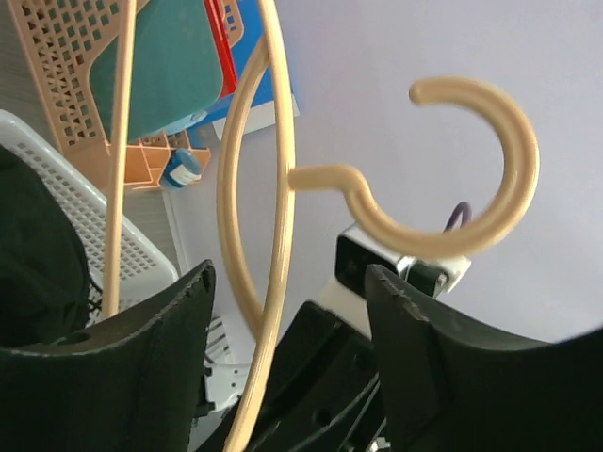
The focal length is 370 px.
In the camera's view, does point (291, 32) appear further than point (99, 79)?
Yes

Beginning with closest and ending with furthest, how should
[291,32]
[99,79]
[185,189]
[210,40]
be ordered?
1. [210,40]
2. [99,79]
3. [291,32]
4. [185,189]

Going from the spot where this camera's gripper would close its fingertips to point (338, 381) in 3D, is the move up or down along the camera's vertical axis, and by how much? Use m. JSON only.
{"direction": "down", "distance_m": 0.055}

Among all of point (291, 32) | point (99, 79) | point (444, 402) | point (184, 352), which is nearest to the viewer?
point (444, 402)

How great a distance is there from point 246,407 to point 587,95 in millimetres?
826

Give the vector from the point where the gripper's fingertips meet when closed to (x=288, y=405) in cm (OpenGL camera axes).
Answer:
(-0.3, -6.8, -2.9)

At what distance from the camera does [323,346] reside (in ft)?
0.622

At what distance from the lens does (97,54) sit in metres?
0.530

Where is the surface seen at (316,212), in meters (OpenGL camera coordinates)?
(0.030, 0.035, -0.823)

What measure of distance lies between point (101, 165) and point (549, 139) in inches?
31.19

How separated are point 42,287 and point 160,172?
1.386ft

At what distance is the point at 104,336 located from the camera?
7.6 centimetres

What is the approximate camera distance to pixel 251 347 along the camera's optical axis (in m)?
0.881

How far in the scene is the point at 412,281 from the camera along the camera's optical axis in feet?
0.663

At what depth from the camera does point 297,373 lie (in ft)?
0.595

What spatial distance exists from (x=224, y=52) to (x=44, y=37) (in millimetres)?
297

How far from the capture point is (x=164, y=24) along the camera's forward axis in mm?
499

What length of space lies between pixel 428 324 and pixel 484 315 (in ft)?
2.511

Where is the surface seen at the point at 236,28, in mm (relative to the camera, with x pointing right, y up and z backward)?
(-128, 390, -718)

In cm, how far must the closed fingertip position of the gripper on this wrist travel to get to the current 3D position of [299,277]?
69.9

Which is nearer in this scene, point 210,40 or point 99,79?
point 210,40

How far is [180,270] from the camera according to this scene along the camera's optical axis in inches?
32.25

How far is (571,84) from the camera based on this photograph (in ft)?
2.242

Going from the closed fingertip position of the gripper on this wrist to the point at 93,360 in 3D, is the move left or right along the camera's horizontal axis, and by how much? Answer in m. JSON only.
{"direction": "left", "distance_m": 0.030}

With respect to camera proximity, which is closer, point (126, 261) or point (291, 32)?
point (126, 261)

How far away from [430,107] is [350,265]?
25.22 inches

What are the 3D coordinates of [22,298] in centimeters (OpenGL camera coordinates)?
(-24.1, -6.0, -31.4)
